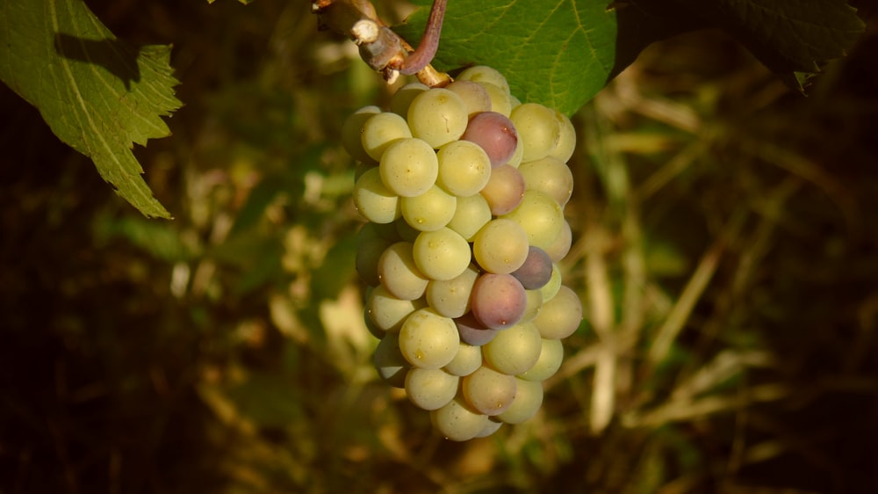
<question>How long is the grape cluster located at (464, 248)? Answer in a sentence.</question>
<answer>I'd say 0.089 m.</answer>
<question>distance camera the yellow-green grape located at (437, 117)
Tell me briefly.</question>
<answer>Approximately 0.231 m.</answer>
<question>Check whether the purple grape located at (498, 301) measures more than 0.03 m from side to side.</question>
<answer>No.</answer>
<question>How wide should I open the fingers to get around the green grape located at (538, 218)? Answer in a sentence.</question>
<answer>My estimate is 0.015 m.</answer>
